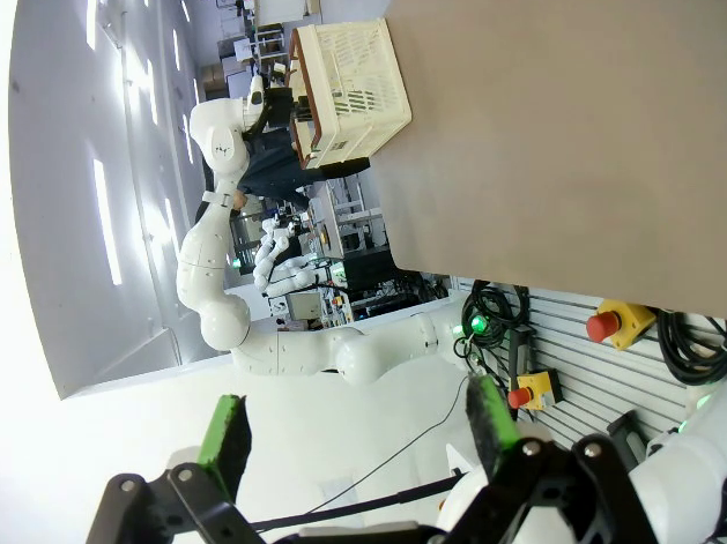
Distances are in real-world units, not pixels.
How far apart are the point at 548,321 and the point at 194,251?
82.2cm

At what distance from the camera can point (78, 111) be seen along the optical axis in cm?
268.8

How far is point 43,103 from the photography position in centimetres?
211.7

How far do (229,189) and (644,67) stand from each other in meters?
0.887

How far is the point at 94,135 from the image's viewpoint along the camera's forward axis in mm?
3013

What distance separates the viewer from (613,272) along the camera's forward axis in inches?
16.06

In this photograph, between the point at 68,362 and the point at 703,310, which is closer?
the point at 703,310

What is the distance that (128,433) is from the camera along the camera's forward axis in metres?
1.915

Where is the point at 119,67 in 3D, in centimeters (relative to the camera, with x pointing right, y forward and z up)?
(-272.7, 369.2, 231.1)

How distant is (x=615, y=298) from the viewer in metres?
0.411

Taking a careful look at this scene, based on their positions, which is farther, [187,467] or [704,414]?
[704,414]

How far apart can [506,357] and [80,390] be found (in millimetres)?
2431

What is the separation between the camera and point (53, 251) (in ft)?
7.126

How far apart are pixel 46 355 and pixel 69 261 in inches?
30.59

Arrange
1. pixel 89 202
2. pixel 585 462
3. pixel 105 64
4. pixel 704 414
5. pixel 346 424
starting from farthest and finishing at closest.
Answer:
pixel 105 64
pixel 89 202
pixel 346 424
pixel 704 414
pixel 585 462

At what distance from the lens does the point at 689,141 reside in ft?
0.871

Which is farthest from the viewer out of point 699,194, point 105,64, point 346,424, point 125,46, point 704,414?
point 125,46

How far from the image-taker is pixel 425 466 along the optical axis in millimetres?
1880

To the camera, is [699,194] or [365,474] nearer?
[699,194]

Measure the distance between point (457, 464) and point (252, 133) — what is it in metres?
1.104

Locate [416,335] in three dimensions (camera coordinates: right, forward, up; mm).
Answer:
(134, 1032, -160)

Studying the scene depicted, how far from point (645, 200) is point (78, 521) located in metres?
3.159

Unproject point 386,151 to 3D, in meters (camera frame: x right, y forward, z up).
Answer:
(0.060, 1.052, 0.314)
